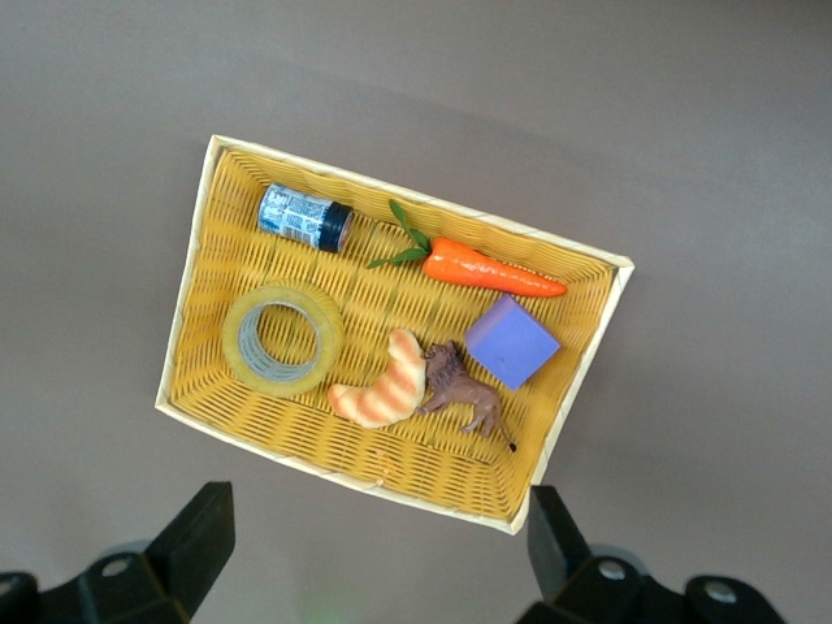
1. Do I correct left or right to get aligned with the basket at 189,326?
left
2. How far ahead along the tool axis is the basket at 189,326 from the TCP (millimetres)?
337
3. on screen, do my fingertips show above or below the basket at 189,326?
below
